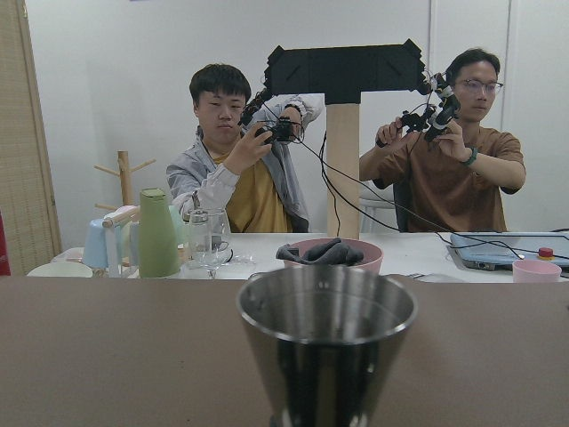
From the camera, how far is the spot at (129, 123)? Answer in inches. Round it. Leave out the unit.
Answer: 100
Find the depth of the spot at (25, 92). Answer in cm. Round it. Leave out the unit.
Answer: 170
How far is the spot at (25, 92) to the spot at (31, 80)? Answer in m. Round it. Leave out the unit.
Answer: 0.07
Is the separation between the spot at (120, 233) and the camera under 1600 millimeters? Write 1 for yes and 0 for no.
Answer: 1
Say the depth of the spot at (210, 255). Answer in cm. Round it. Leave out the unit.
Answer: 74
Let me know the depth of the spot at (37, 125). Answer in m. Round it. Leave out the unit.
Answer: 1.77
